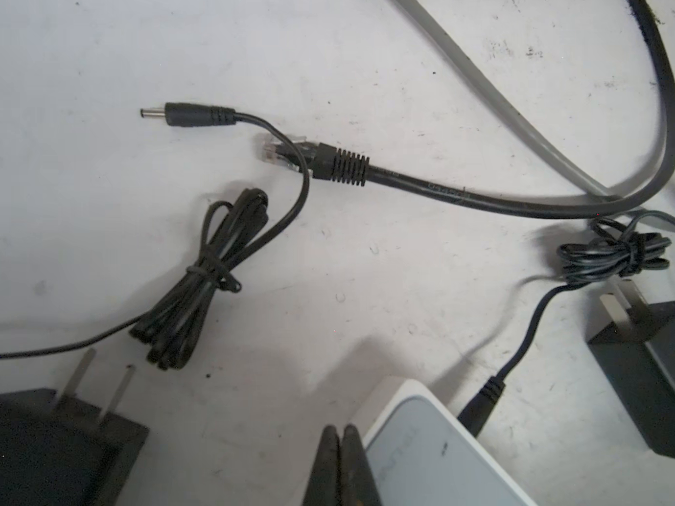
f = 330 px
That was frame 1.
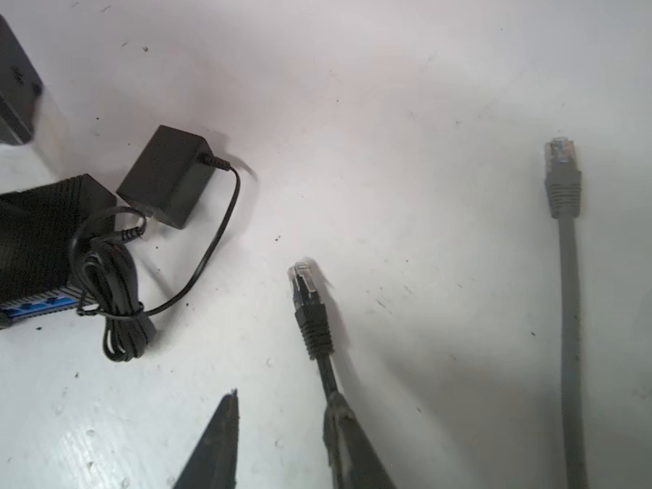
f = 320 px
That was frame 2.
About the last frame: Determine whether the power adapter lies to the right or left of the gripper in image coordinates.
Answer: Left.
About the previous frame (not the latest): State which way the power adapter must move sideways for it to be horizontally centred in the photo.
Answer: Right.
